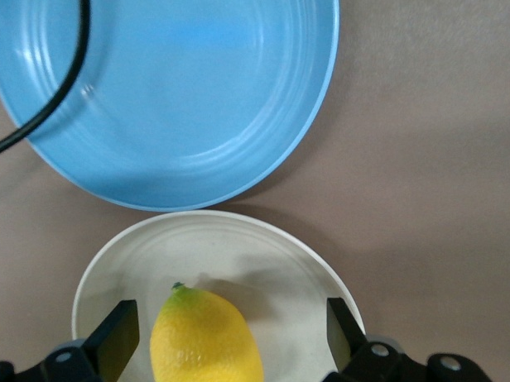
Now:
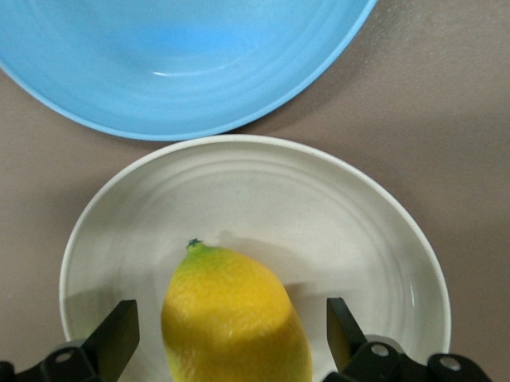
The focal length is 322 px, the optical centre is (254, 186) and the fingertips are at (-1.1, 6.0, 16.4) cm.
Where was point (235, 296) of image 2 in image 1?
[204, 329]
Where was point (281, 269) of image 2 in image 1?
[245, 303]
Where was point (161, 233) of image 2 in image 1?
[153, 271]
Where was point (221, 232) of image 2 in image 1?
[200, 274]
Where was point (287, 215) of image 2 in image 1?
[251, 263]
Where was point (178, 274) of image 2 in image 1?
[164, 310]
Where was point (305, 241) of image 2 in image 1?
[263, 283]
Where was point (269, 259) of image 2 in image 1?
[235, 295]
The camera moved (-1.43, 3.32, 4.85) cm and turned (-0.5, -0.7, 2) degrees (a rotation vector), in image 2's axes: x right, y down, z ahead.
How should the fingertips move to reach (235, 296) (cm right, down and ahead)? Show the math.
Match in image 1: (204, 329)
Lens distortion: small
With the camera's turn undone = (204, 329) rotated by (0.5, 0.7, -2) degrees = (213, 327)
Parallax in y = 327 - 296 = 31 px
Pixels from centre = 327 - 186 = 141 px
Depth = (focal length * move down - pixels from centre * move ahead) / parallax = (322 * 3.32 - 141 * 4.85) / 31 = (1069.04 - 683.85) / 31 = 385.19 / 31 = 12.4 cm
Right of the camera = (x - centre x) * depth / focal length = (235 - 254) * 12.4 / 322 = -0.7 cm
Down from the camera = (y - centre y) * depth / focal length = (296 - 186) * 12.4 / 322 = 4.2 cm
Offset = (right, down, depth) - fingertips = (-0.7, 4.2, 12.4) - (-1.1, 6.0, 16.4) = (0.4, -1.8, -4.0) cm
Would closing now pinch that exact spot? no
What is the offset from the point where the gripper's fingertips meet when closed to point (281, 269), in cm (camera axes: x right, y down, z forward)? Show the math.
Match in image 1: (245, 303)
Lens distortion: small
With the camera's turn undone = (245, 303) rotated by (0.5, 0.7, -2) degrees = (253, 300)
Parallax in y = 300 - 269 = 31 px
Pixels from centre = 300 - 186 = 114 px
Depth = (focal length * move down - pixels from centre * move ahead) / parallax = (322 * 3.32 - 114 * 4.85) / 31 = (1069.04 - 552.9) / 31 = 516.14 / 31 = 16.6 cm
Right of the camera = (x - centre x) * depth / focal length = (281 - 254) * 16.6 / 322 = 1.4 cm
Down from the camera = (y - centre y) * depth / focal length = (269 - 186) * 16.6 / 322 = 4.3 cm
Offset = (right, down, depth) - fingertips = (1.4, 4.3, 16.6) - (-1.1, 6.0, 16.4) = (2.5, -1.7, 0.2) cm
Would closing now pinch that exact spot? maybe
